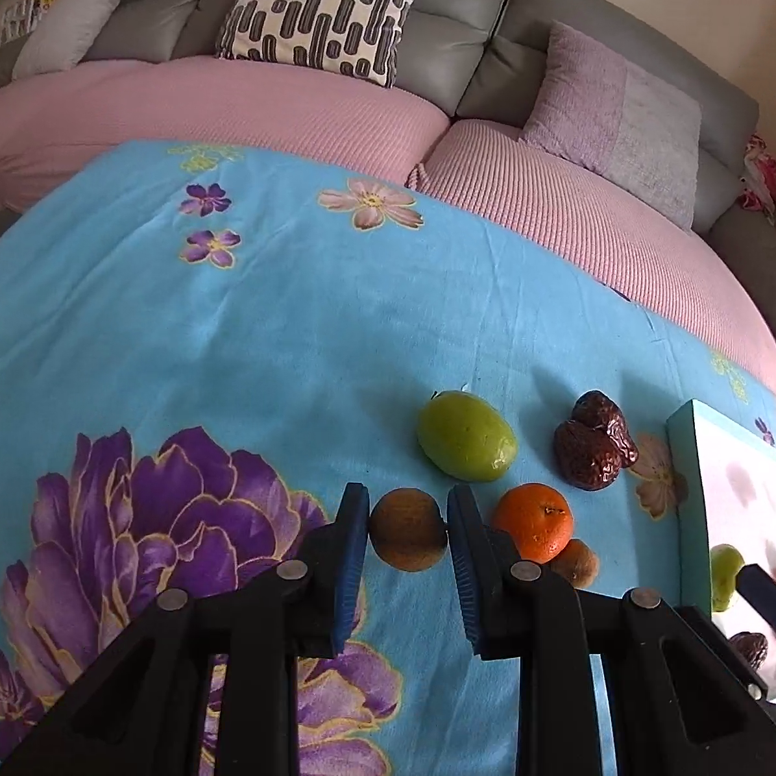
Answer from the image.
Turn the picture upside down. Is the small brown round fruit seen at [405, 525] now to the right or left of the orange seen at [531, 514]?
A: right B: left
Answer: A: right
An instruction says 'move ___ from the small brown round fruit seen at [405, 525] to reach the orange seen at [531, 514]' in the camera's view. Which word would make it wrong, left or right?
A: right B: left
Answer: B: left
